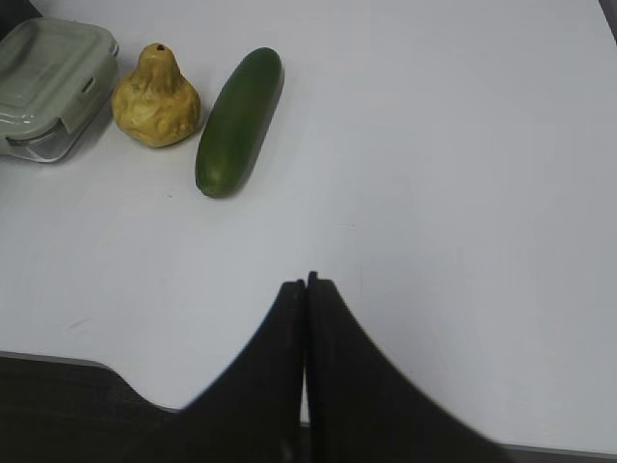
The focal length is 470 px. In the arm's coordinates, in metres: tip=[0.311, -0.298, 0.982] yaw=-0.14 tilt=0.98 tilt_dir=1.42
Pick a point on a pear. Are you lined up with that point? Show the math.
Pear: at (156, 96)
Going straight down, the gripper lands at: (294, 433)
Offset right in the image: about -0.116 m
Offset up in the image: about 0.253 m
Image right, in the arm's axes = (cos(yaw), sin(yaw)) = (cos(-0.14), sin(-0.14)) = (0.990, -0.140)
Image up, in the arm's axes = (-sin(yaw), cos(yaw)) = (0.140, 0.990)
Move = offset right * image right + offset up * image up = -0.116 * (0.990, -0.140) + 0.253 * (0.140, 0.990) = (-0.079, 0.267) m
New position = tip + move = (0.311, -0.298) + (-0.079, 0.267) = (0.232, -0.031) m
Length of the move = sqrt((-0.079)^2 + 0.267^2) = 0.278 m
Lined up (within 0.02 m)? 0.278 >= 0.02, so no
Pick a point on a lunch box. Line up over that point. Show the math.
Lunch box: at (50, 81)
Going straight down, the gripper lands at: (294, 433)
Offset right in the image: about -0.207 m
Offset up in the image: about 0.269 m
Image right, in the arm's axes = (cos(yaw), sin(yaw)) = (cos(-0.14), sin(-0.14)) = (0.990, -0.140)
Image up, in the arm's axes = (-sin(yaw), cos(yaw)) = (0.140, 0.990)
Move = offset right * image right + offset up * image up = -0.207 * (0.990, -0.140) + 0.269 * (0.140, 0.990) = (-0.167, 0.295) m
New position = tip + move = (0.311, -0.298) + (-0.167, 0.295) = (0.144, -0.003) m
Length of the move = sqrt((-0.167)^2 + 0.295^2) = 0.339 m
Lined up before moving (within 0.02 m)? 0.339 >= 0.02, so no
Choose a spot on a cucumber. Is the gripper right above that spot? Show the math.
Cucumber: at (240, 120)
Going straight down, the gripper lands at: (294, 433)
Offset right in the image: about -0.048 m
Offset up in the image: about 0.246 m
Image right, in the arm's axes = (cos(yaw), sin(yaw)) = (cos(-0.14), sin(-0.14)) = (0.990, -0.140)
Image up, in the arm's axes = (-sin(yaw), cos(yaw)) = (0.140, 0.990)
Move = offset right * image right + offset up * image up = -0.048 * (0.990, -0.140) + 0.246 * (0.140, 0.990) = (-0.013, 0.250) m
New position = tip + move = (0.311, -0.298) + (-0.013, 0.250) = (0.298, -0.048) m
Length of the move = sqrt((-0.013)^2 + 0.250^2) = 0.250 m
Lined up (within 0.02 m)? 0.250 >= 0.02, so no
